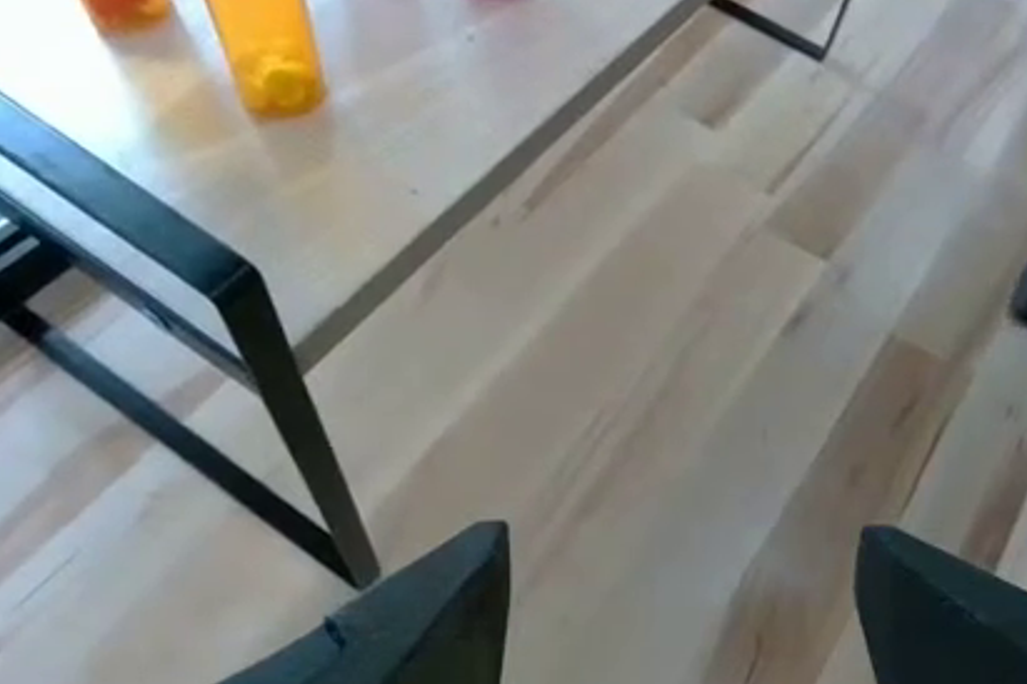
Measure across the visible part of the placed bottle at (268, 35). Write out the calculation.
Real size ~ 2.1 cm
Edges: (226, 47), (311, 24)
Size in the image = sqrt((311 - 226)**2 + (47 - 24)**2) = 88 px
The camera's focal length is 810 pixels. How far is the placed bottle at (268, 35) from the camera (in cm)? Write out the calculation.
Depth = focal length * real size / size in the image = 810 * 2.1 / 88 = 19.3 cm
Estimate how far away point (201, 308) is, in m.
0.172
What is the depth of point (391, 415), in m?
0.334
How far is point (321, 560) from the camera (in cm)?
30.1
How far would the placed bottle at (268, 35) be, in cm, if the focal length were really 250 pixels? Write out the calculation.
Depth = focal length * real size / size in the image = 250 * 2.1 / 88 = 6.0 cm
